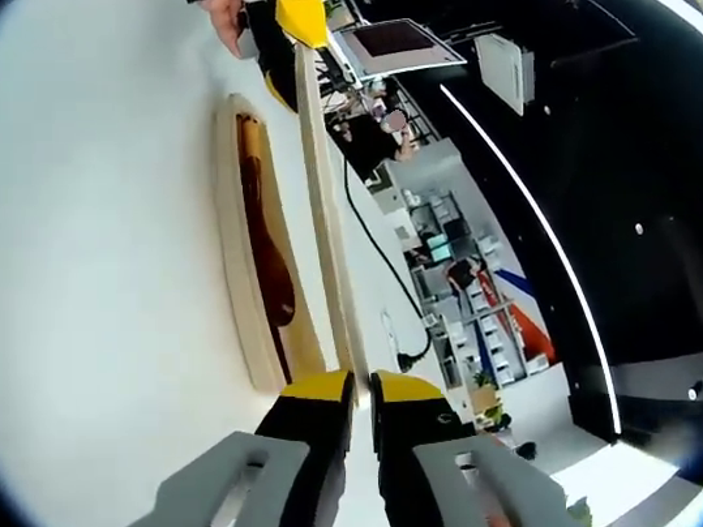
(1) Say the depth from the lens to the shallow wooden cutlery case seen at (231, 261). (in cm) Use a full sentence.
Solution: The shallow wooden cutlery case seen at (231, 261) is at a depth of 15.5cm.
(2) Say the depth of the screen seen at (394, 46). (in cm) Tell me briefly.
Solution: The screen seen at (394, 46) is at a depth of 49.6cm.
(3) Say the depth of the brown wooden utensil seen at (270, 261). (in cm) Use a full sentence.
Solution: The brown wooden utensil seen at (270, 261) is at a depth of 16.9cm.
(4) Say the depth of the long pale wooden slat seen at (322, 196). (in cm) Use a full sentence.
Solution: The long pale wooden slat seen at (322, 196) is at a depth of 12.0cm.
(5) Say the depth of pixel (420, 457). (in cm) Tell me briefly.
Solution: Pixel (420, 457) is at a depth of 5.4cm.
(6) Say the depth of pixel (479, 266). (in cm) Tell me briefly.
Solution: Pixel (479, 266) is at a depth of 459.5cm.
